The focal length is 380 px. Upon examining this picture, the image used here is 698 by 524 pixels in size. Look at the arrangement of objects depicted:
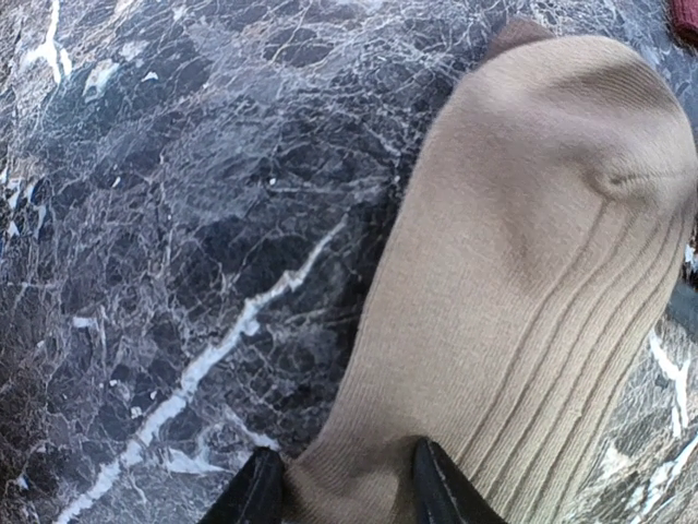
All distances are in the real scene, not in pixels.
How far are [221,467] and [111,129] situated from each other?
0.111 metres

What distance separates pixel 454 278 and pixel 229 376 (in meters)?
0.066

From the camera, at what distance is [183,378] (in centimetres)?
9.9

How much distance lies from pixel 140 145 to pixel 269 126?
0.041 meters

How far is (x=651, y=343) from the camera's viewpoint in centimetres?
9.4

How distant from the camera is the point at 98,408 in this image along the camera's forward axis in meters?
0.100

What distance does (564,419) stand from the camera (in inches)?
3.48

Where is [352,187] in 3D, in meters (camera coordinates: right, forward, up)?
(0.003, 0.097, 0.020)

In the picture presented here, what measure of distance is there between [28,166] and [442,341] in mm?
150

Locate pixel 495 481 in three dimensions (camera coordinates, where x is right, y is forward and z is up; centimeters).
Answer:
(4.5, 8.9, -6.3)

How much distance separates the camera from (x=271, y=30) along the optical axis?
9.8 centimetres

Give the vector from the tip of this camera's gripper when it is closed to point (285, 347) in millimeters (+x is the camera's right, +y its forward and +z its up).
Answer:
(-17, 7, 29)

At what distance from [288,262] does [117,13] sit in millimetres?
114

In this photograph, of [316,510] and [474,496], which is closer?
[474,496]

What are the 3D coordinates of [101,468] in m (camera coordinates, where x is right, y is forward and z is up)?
(-0.084, 0.100, -0.072)

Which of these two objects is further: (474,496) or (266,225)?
(266,225)

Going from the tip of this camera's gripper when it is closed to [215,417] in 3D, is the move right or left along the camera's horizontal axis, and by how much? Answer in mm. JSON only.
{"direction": "left", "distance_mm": 38}

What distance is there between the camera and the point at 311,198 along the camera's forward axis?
0.320ft

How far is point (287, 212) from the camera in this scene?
9.8cm

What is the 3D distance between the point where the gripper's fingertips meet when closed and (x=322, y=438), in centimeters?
0.9

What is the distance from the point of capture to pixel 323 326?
98 millimetres

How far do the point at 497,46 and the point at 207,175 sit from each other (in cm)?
9.5

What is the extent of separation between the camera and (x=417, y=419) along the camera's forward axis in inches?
3.54

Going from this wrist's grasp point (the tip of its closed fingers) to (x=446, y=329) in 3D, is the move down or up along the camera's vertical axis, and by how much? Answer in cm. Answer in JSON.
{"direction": "up", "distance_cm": 3.5}
